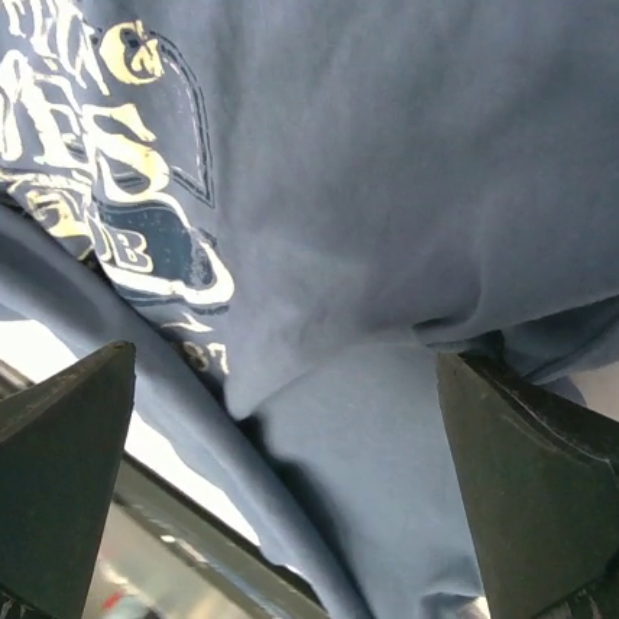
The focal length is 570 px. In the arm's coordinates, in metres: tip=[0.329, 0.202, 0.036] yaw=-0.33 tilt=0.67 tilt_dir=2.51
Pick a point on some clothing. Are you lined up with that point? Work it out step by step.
Clothing: pixel (339, 155)
Spot straight below the gripper: (329, 308)
Offset right in the picture ≈ 0.002 m
Offset up in the picture ≈ 0.048 m
Picture right, in the arm's axes = (cos(yaw), sin(yaw)) = (cos(-0.33), sin(-0.33)) = (0.946, -0.324)
Picture up, in the arm's axes = (-sin(yaw), cos(yaw)) = (0.324, 0.946)
Move = offset right × picture right + offset up × picture up = 0.002 × (0.946, -0.324) + 0.048 × (0.324, 0.946) = (0.017, 0.045) m
Target = tip + move = (0.329, 0.202) + (0.017, 0.045) = (0.346, 0.247) m
Distance to move = √(0.017² + 0.045²) = 0.048 m
Lined up (within 0.02 m)? 0.048 ≥ 0.02, so no
